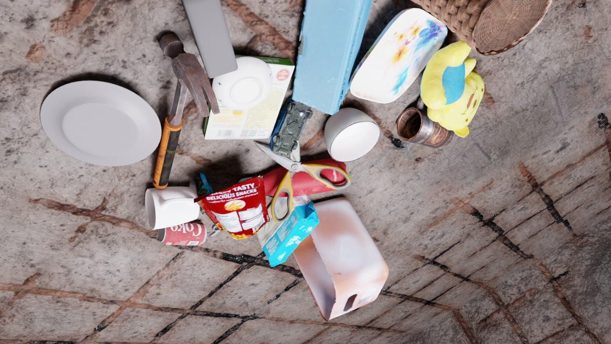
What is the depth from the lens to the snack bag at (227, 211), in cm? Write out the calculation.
Edge pixels: (194, 202), (262, 178)
Physical span across the view ≈ 15.1 cm
Span in pixels = √((262 - 194)² + (202 - 178)²) = 72 px
Focal length ≈ 440 px
Depth = focal length × physical span / span in pixels = 440 × 15.1 / 72 = 92.3 cm
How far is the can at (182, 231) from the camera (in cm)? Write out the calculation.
Edge pixels: (158, 233), (206, 233)
Physical span across the view ≈ 10.9 cm
Span in pixels = 206 - 158 = 48 px
Depth = focal length × physical span / span in pixels = 440 × 10.9 / 48 = 99.9 cm
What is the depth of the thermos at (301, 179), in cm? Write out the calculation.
Edge pixels: (264, 186), (346, 172)
Physical span across the view ≈ 18.4 cm
Span in pixels = √((346 - 264)² + (186 - 172)²) = 83 px
Depth = focal length × physical span / span in pixels = 440 × 18.4 / 83 = 97.5 cm
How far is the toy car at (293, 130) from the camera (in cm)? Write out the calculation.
Edge pixels: (301, 102), (276, 153)
Physical span across the view ≈ 11.0 cm
Span in pixels = √((301 - 276)² + (153 - 102)²) = 57 px
Depth = focal length × physical span / span in pixels = 440 × 11.0 / 57 = 84.9 cm
